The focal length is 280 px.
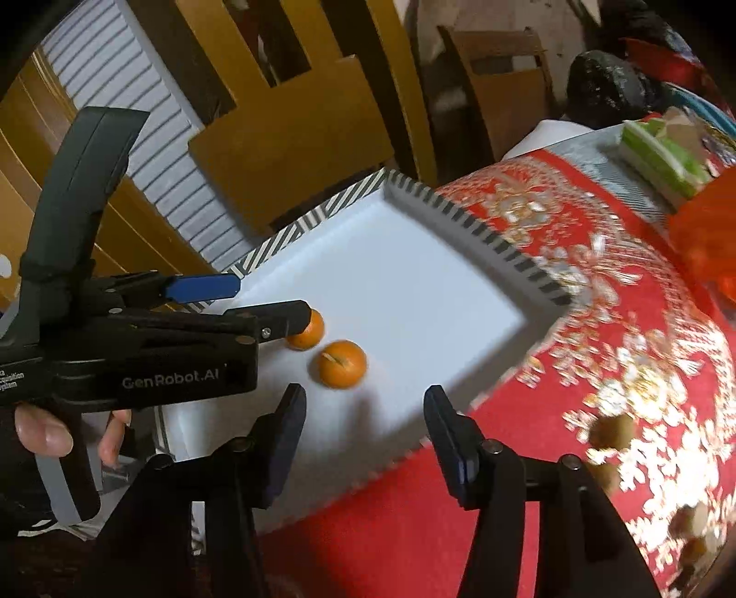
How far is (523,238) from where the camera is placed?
0.721 ft

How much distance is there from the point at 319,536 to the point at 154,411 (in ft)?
0.614

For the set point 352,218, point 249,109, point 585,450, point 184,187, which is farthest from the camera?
point 184,187

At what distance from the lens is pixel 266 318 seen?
12.7 centimetres

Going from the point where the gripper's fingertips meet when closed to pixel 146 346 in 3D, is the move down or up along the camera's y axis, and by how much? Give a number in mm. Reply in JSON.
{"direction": "up", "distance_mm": 27}

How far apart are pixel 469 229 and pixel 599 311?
0.128 m

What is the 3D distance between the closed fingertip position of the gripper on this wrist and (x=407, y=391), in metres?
0.064

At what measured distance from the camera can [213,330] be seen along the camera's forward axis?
0.292ft

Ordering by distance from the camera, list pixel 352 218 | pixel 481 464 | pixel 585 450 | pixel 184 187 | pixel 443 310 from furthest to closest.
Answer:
pixel 184 187, pixel 352 218, pixel 443 310, pixel 585 450, pixel 481 464

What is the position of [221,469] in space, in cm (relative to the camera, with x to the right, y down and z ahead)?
(-4.0, 4.2, 6.3)

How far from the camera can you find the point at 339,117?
48.3 centimetres

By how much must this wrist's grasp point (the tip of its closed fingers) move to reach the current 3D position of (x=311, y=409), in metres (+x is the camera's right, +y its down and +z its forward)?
(-0.040, 0.031, 0.069)

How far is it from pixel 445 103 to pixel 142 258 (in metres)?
0.865

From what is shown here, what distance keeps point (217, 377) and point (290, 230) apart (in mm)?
205

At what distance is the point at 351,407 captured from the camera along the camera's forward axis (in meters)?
0.191

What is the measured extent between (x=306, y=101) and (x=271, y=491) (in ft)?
2.030

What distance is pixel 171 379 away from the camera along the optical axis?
0.250ft

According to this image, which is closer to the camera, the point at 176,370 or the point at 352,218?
the point at 176,370

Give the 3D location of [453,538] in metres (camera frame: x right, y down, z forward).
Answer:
(0.056, 0.137, 0.128)

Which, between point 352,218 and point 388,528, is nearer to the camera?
point 388,528

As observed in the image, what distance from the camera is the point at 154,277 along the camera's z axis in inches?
5.58

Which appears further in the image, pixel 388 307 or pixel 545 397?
pixel 388 307

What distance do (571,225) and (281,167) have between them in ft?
1.743

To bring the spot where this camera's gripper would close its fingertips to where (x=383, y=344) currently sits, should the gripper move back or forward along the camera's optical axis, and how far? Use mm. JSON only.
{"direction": "forward", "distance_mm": 79}

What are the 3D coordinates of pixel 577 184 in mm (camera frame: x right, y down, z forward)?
(250, -155, 231)

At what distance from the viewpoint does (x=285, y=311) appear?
141 mm

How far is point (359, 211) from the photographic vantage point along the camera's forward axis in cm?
28.9
